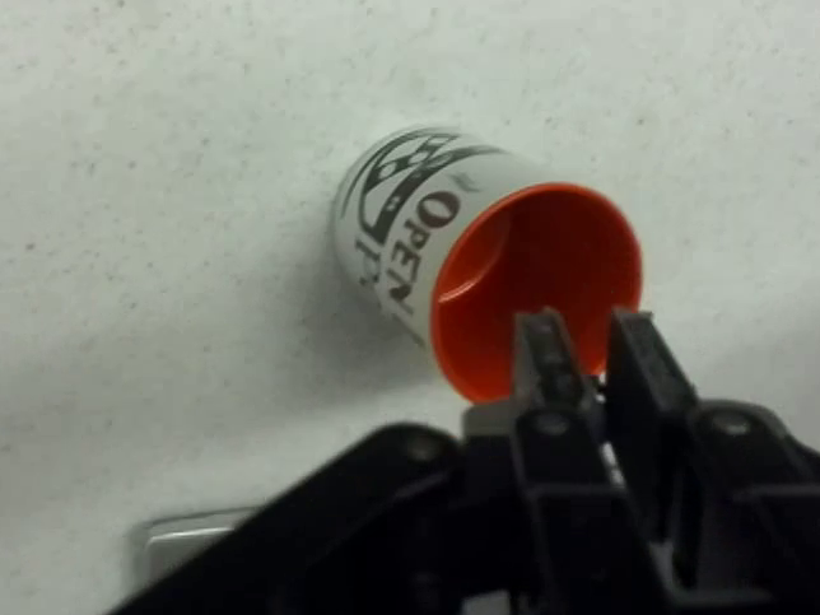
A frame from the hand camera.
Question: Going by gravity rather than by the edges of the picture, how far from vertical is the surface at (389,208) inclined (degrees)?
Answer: 0 deg

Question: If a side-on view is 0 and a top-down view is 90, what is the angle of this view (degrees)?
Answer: 57 deg

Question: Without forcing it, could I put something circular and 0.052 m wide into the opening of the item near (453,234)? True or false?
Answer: true

